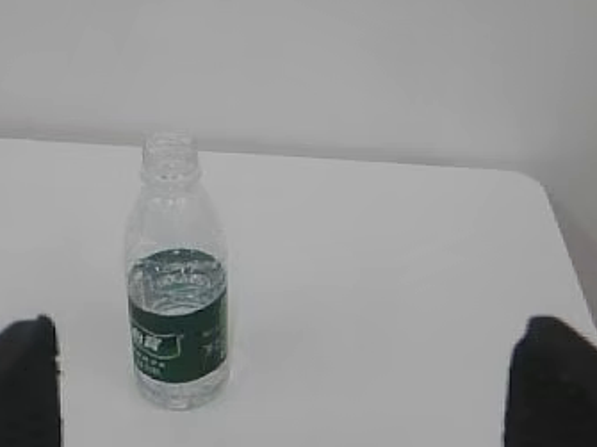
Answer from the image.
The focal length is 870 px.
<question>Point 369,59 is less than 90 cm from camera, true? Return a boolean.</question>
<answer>true</answer>
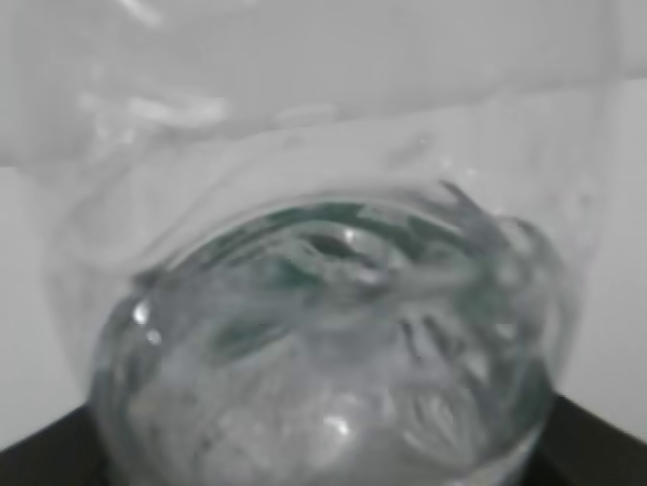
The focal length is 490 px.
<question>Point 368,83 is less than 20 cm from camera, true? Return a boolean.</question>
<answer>false</answer>
